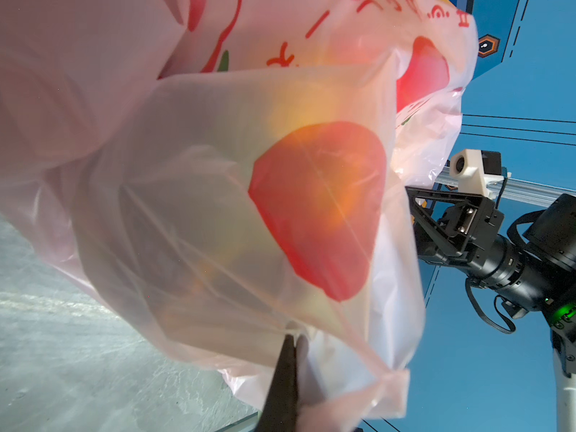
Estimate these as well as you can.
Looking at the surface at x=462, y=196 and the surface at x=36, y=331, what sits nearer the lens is the surface at x=36, y=331.
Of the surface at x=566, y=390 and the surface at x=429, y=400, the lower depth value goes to the surface at x=566, y=390.
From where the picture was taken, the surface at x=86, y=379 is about seven inches away.
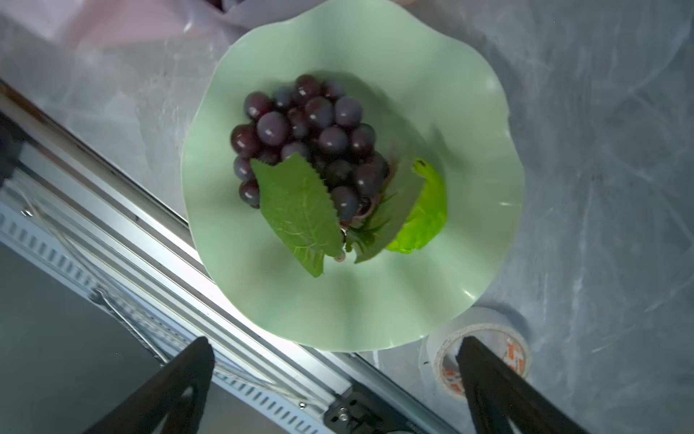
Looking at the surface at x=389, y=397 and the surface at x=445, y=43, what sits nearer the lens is the surface at x=445, y=43.
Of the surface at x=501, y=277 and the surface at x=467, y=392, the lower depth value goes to the surface at x=467, y=392.
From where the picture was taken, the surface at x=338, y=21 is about five inches away.
